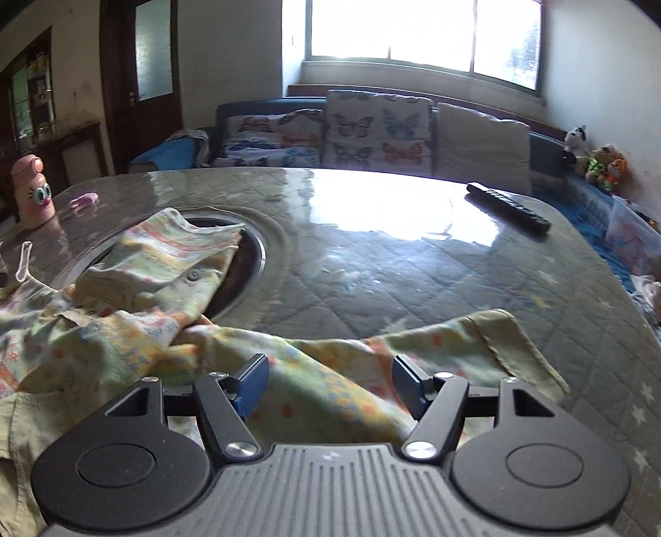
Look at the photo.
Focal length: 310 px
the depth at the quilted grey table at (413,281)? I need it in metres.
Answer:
0.277
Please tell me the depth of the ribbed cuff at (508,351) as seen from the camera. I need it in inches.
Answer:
8.1
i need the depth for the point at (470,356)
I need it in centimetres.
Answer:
20.4
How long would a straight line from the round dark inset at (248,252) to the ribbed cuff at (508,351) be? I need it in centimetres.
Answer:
26.5
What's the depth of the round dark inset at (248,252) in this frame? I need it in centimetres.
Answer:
31.6
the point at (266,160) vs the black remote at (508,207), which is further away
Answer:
point at (266,160)
